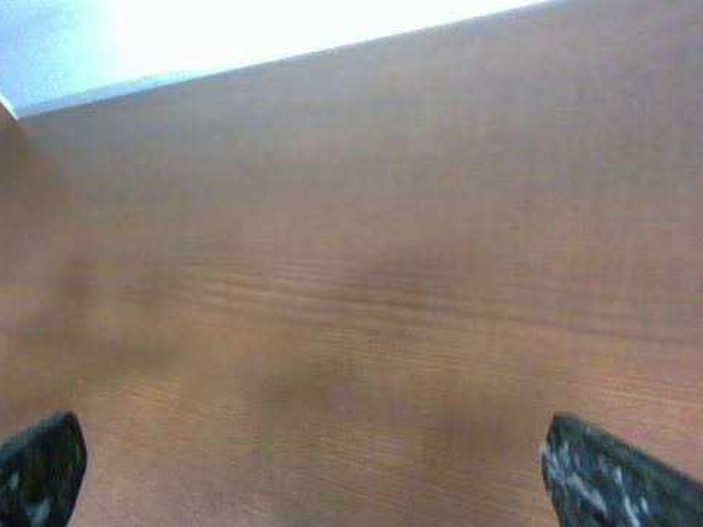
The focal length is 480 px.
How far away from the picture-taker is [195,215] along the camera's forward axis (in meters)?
0.406

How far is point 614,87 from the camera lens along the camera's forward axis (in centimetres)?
34.8

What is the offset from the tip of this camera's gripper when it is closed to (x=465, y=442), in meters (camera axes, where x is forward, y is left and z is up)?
(0.109, -0.055, -0.041)

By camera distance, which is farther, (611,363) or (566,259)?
(566,259)

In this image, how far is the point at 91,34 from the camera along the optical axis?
2.334ft

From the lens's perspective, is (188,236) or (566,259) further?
(188,236)

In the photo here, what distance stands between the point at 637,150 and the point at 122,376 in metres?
0.347

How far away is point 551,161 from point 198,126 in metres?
0.401

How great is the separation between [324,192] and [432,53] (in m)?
0.218

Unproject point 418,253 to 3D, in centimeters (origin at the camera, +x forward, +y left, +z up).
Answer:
(29.0, -3.9, 0.6)

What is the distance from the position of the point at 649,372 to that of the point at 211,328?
9.17 inches

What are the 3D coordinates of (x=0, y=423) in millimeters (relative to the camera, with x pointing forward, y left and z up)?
(297, 233, -107)

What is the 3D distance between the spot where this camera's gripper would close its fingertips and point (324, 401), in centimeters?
14.7

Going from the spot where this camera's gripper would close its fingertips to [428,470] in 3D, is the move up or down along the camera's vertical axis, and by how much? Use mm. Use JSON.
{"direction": "down", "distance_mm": 51}

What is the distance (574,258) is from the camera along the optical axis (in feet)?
0.832

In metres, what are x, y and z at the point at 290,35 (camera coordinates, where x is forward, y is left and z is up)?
(0.614, 0.080, 0.298)

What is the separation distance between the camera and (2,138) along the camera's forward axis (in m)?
0.828

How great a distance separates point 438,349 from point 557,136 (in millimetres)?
182

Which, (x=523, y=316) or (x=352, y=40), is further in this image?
(x=352, y=40)

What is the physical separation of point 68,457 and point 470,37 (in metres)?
0.503

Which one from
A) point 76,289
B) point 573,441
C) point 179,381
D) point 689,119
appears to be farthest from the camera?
point 76,289

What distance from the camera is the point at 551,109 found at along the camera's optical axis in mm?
351

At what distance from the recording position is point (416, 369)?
0.771ft

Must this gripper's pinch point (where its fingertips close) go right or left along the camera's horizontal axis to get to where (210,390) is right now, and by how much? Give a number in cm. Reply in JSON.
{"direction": "left", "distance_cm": 7.3}

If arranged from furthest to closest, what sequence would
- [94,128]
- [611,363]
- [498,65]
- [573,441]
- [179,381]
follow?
[94,128]
[498,65]
[179,381]
[611,363]
[573,441]

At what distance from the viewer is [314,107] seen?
19.00 inches

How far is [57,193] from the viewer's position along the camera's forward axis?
21.46 inches
